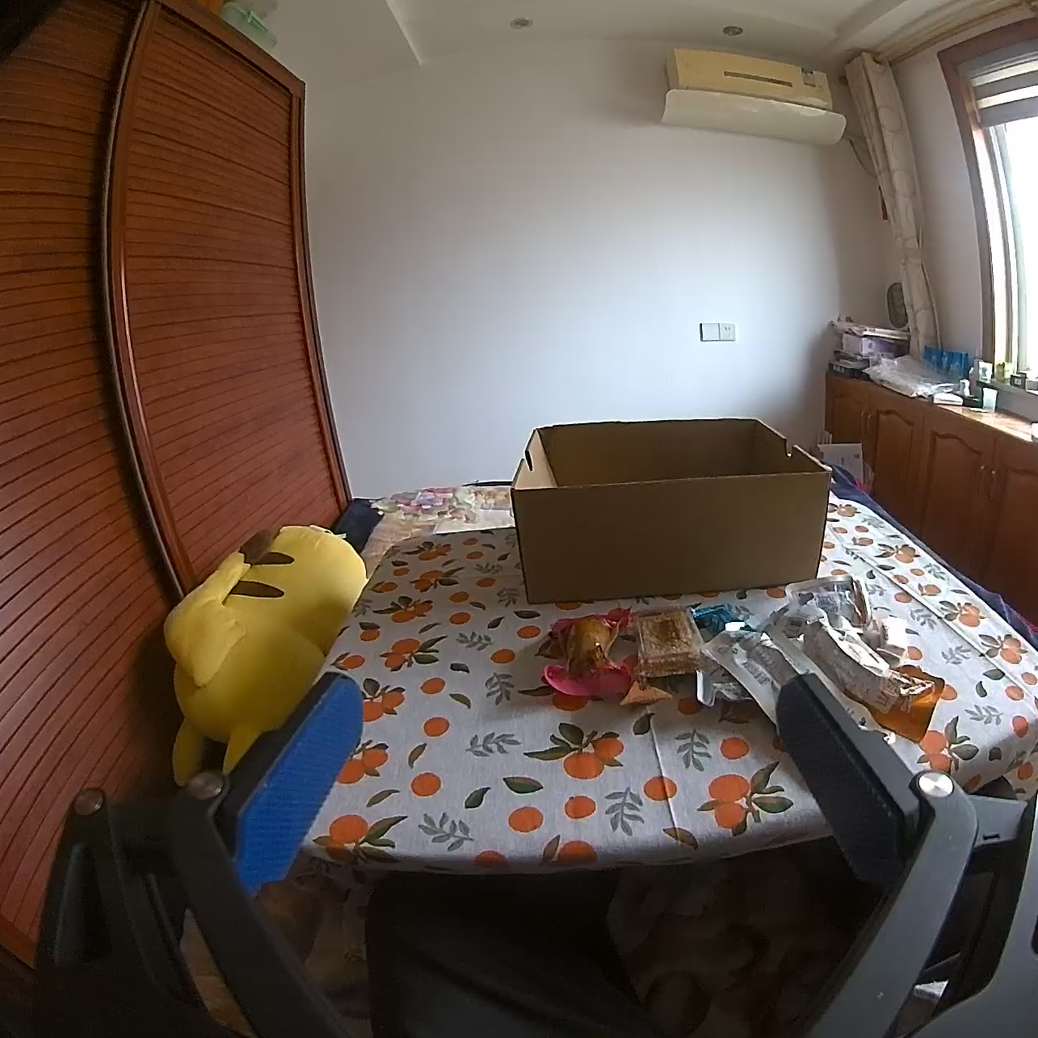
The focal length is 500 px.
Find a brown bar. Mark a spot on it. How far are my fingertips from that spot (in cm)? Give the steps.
Where the fingertips would meet: at (571, 665), depth: about 13.1 cm
Brown bar: at (666, 643), depth: about 38.2 cm
Forward = object depth - fingertip depth = 38.2 - 13.1 = 25.1 cm
Right of the fingertips: about 7.4 cm
Down from the fingertips: about 5.0 cm
Straight-line distance = sqrt(forward^2 + right^2 + down^2) = sqrt(25.1^2 + 7.4^2 + 5.0^2) = 26.6 cm
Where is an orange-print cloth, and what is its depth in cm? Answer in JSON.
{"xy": [496, 752], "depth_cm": 32.2}
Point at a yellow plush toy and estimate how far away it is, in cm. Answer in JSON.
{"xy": [262, 623], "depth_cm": 58.7}
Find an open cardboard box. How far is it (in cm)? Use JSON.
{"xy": [670, 526], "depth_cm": 45.0}
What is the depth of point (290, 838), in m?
0.069
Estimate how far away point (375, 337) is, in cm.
203.9
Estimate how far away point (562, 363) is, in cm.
215.3
